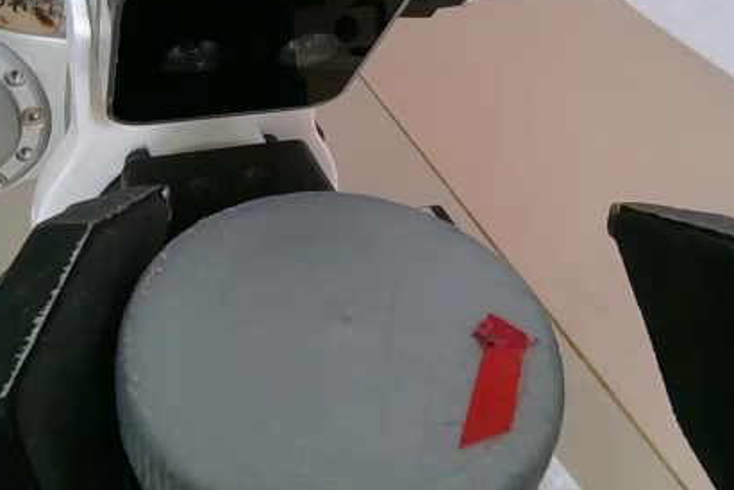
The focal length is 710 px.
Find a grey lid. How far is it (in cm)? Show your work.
Location: (299, 349)
Endpoints: (122, 331), (561, 391)
Size in pixels = √((561 - 122)² + (391 - 331)²) = 443 px
True size ≈ 4.6 cm
Depth = focal length × true size / size in pixels = 710 × 4.6 / 443 = 7.4 cm
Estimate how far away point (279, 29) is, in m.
0.10
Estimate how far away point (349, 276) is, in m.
0.09
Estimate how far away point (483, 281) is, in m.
0.09
